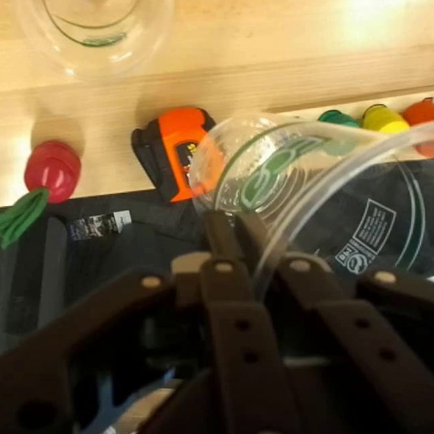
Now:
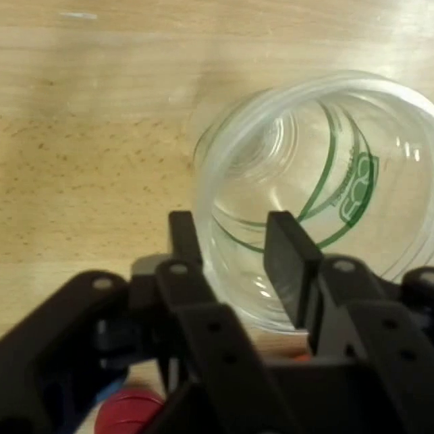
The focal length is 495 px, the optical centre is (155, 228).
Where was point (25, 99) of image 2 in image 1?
out of view
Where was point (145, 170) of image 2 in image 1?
out of view
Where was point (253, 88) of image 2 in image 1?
out of view
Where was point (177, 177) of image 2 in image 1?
out of view
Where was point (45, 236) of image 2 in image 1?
out of view
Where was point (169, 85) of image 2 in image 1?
out of view
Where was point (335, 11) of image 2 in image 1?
out of view
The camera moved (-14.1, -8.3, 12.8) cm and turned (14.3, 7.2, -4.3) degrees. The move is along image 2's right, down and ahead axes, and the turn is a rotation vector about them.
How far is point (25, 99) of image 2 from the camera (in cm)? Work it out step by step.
Match in image 1: out of view, so can't triangulate
Depth by eye ≈ 25.0 cm
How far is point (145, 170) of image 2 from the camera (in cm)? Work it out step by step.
Match in image 1: out of view, so can't triangulate
Depth by eye ≈ 27.7 cm
